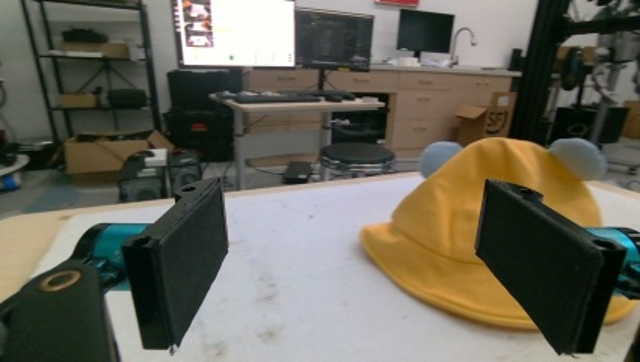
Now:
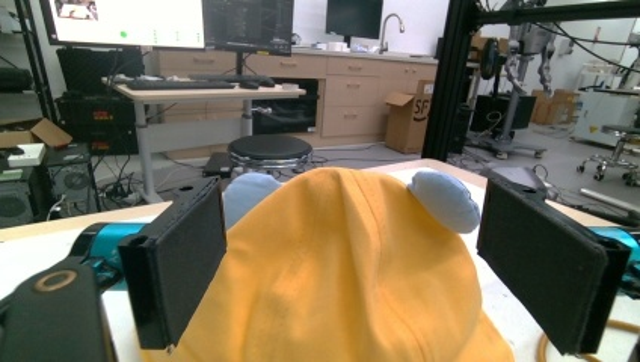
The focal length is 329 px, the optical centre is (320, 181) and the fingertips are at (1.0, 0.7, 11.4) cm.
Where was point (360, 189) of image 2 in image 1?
[519, 150]
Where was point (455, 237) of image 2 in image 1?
[582, 186]
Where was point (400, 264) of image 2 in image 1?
[546, 199]
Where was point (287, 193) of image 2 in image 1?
[468, 154]
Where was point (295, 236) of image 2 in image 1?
[473, 181]
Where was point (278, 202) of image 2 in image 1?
[462, 160]
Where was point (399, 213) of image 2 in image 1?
[543, 168]
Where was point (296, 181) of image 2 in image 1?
[474, 146]
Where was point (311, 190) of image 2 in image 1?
[485, 152]
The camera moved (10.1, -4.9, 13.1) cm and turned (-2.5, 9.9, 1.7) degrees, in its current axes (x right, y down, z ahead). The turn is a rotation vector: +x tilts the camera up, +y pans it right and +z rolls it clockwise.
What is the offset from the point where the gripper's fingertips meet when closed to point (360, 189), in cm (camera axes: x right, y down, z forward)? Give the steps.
Match in image 1: (519, 150)
Lens distortion: small
With the camera's turn undone = (519, 150) rotated by (2.5, -9.9, -1.7) degrees = (448, 134)
Shift in x = 448 - 360 = 88 px
Pixels from centre = 448 - 320 = 128 px
Depth = (focal length * move right - pixels from centre * move ahead) / shift = (329 * 10.1 - 128 * 13.1) / 88 = (3322.9 - 1676.8) / 88 = 1646.1 / 88 = 18.7 cm
Right of the camera = (x - centre x) * depth / focal length = (360 - 320) * 18.7 / 329 = 2.3 cm
Down from the camera = (y - centre y) * depth / focal length = (189 - 181) * 18.7 / 329 = 0.5 cm
From the fingertips = (right, down, depth) - fingertips = (2.3, 0.5, 18.7) - (1.0, 0.7, 11.4) = (1.3, -0.2, 7.3) cm
Between the fingers? no
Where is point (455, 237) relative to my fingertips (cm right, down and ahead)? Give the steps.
Match in image 1: (582, 186)
Lens distortion: small
With the camera's turn undone = (582, 186) rotated by (2.5, -9.9, -1.7) degrees = (500, 166)
Shift in y = 166 - 237 = -71 px
Pixels from centre = 166 - 181 = -15 px
Depth = (focal length * move down - pixels from centre * move ahead) / shift = (329 * (-4.9) - (-15) * 13.1) / (-71) = (-1612.1 - (-196.5)) / (-71) = -1415.6 / (-71) = 19.9 cm
Right of the camera = (x - centre x) * depth / focal length = (455 - 320) * 19.9 / 329 = 8.2 cm
Down from the camera = (y - centre y) * depth / focal length = (237 - 181) * 19.9 / 329 = 3.4 cm
From the fingertips = (right, down, depth) - fingertips = (8.2, 3.4, 19.9) - (1.0, 0.7, 11.4) = (7.2, 2.7, 8.5) cm
Between the fingers? no
